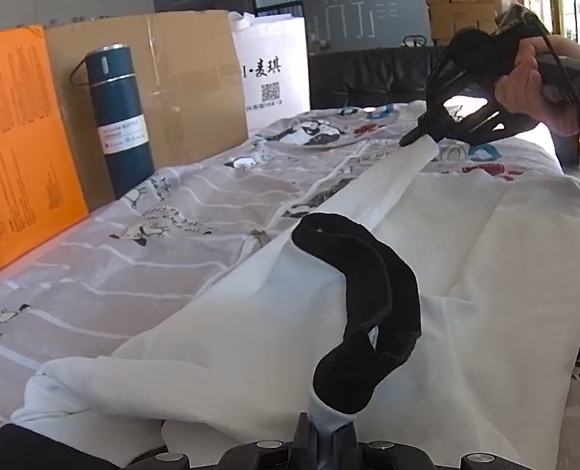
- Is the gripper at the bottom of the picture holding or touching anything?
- Yes, it is gripping a piece of white fabric with a black band.
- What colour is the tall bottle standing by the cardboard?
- The bottle is dark blue with a pale label.
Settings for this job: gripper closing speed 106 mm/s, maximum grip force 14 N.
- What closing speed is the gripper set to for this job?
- The gripper closing speed is set to 106 mm/s.
- how far is it the orange box at [2, 147] to the blue flask at [119, 122]
- It comes to 15.7 centimeters.
- Camera distance of the white garment at [483, 258]?
- Maybe 25.4 centimeters.
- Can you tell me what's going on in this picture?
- A white garment with black trim is being held by a gripper in front and a black hand-held device at the back, over a patterned cloth with a bottle and boxes behind.
- depth from camera for the orange box at [2, 147]
- The camera is 47.5 centimeters from the orange box at [2, 147].
